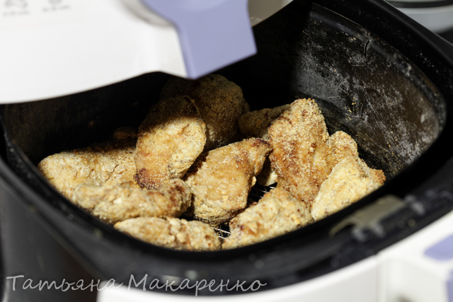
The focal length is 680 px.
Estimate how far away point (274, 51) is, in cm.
47.7
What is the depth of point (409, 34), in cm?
40.0
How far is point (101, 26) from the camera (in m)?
0.33
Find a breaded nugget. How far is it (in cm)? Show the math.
Pixel: (133, 199)
Opposite edges: (73, 201), (190, 199)
Size in pixels = √((190 - 73)² + (201 - 199)²) = 117 px
Physical size ≈ 6.3 cm
Distance from the camera = focal length · physical size / size in pixels = 680 · 6.3 / 117 = 36.6 cm
